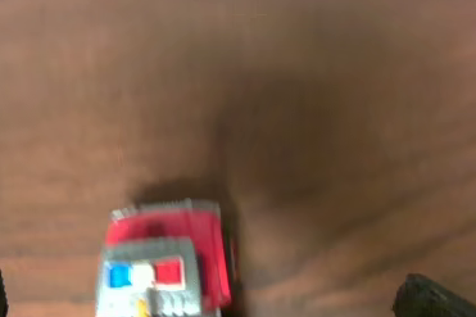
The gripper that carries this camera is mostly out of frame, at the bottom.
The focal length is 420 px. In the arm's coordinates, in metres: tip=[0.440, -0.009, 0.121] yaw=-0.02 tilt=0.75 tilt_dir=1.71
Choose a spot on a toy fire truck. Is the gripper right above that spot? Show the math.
Toy fire truck: at (167, 279)
Going straight down, the gripper lands at: (228, 292)
Gap right in the image ≈ -0.020 m
Gap up in the image ≈ 0.006 m
Image right, in the arm's axes = (cos(yaw), sin(yaw)) = (cos(-0.02), sin(-0.02)) = (1.000, -0.020)
Image up, in the arm's axes = (-sin(yaw), cos(yaw)) = (0.020, 1.000)
Move = gap right · image right + gap up · image up = -0.020 · (1.000, -0.020) + 0.006 · (0.020, 1.000) = (-0.020, 0.006) m
Goal = tip + move = (0.440, -0.009) + (-0.020, 0.006) = (0.420, -0.003) m
Distance to move = √((-0.020)² + 0.006²) = 0.021 m
Lined up (within 0.02 m)? 0.021 ≥ 0.02, so no
